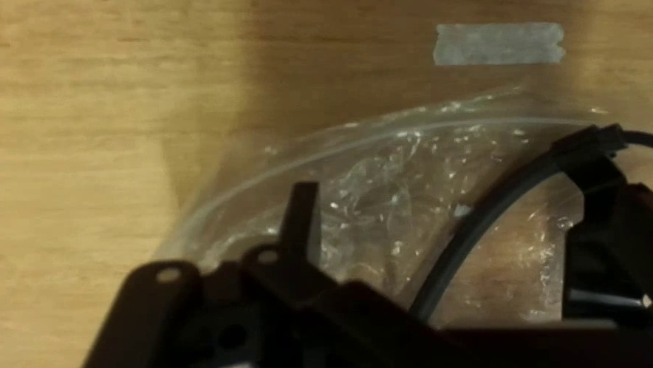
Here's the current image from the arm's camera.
Input: Estimate the camera's range to the point at (236, 191).
Output: Its depth is about 18.9 cm.
Input: between the point at (425, 244) and the point at (637, 342) which is further from camera
Output: That would be the point at (425, 244).
Input: How far does the camera sit from the pale tape strip at pixel (498, 44)?
Output: That's 16.3 cm.
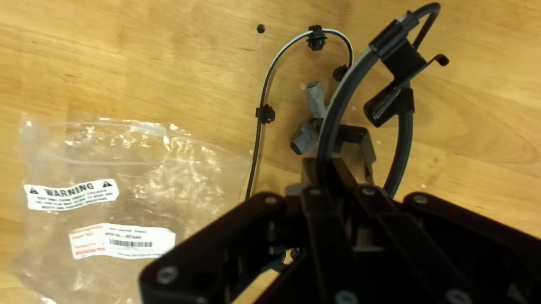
Input: Estimate the camera's range to the barcode label at pixel (122, 242).
Output: Its depth is about 37.8 cm.
Input: between the point at (276, 283) and the point at (192, 108) which is further from camera
Output: That would be the point at (192, 108).
Input: How far does the camera sit from the point at (499, 45)?
Output: That's 34.4 cm.
